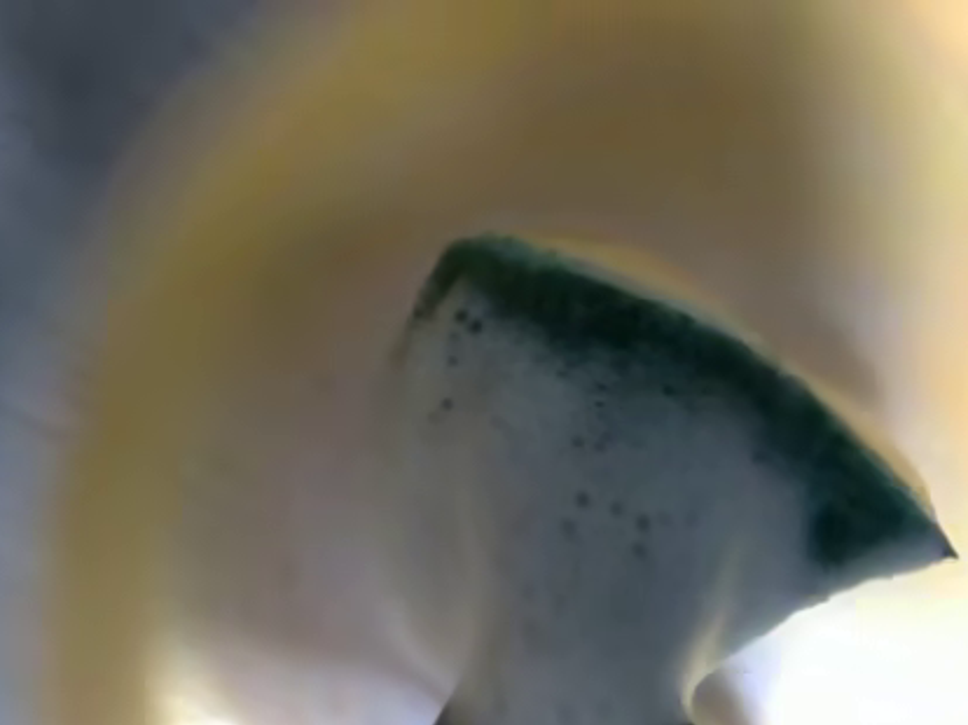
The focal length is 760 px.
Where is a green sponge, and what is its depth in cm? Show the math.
Location: (651, 471)
Endpoints: (404, 330), (710, 672)
Size in the image = √((710 − 404)² + (672 − 330)²) = 459 px
Physical size ≈ 5.5 cm
Depth = focal length × physical size ÷ size in the image = 760 × 5.5 ÷ 459 = 9.1 cm
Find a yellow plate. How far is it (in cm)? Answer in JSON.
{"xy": [230, 471], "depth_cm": 10.1}
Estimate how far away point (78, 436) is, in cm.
9.9
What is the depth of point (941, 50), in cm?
10.0
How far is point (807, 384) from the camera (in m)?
0.106
